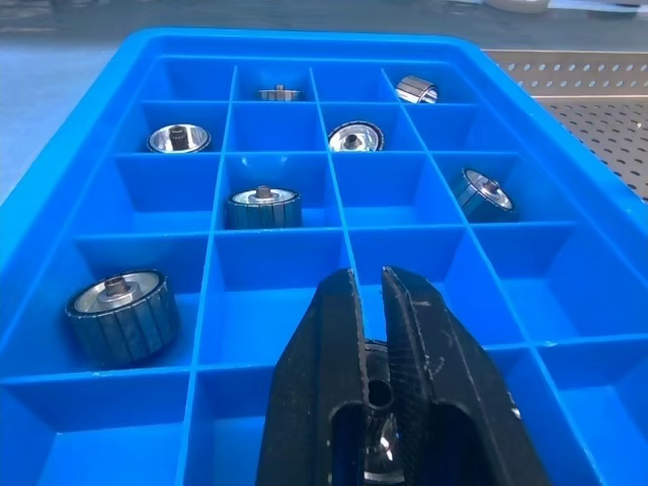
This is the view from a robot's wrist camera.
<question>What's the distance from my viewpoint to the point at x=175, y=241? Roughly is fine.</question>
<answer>approximately 6 inches</answer>
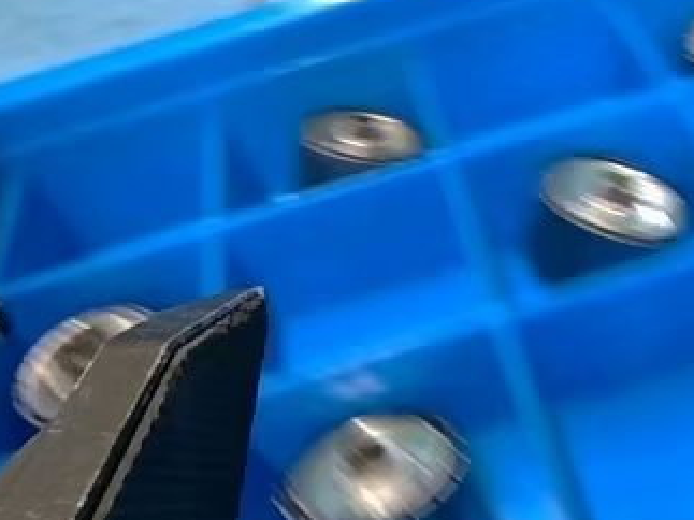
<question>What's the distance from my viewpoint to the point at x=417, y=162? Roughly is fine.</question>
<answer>approximately 8 inches</answer>
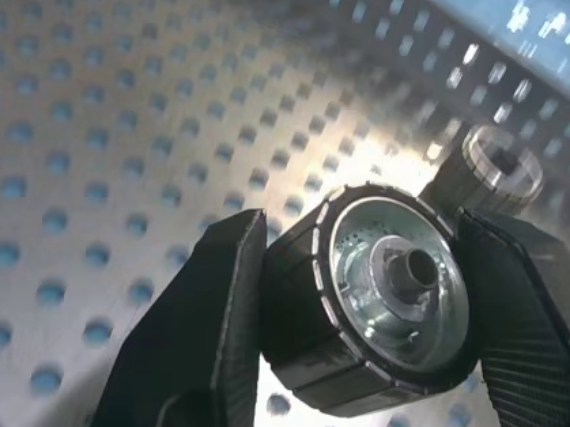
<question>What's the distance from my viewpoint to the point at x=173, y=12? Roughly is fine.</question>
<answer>approximately 9 inches</answer>
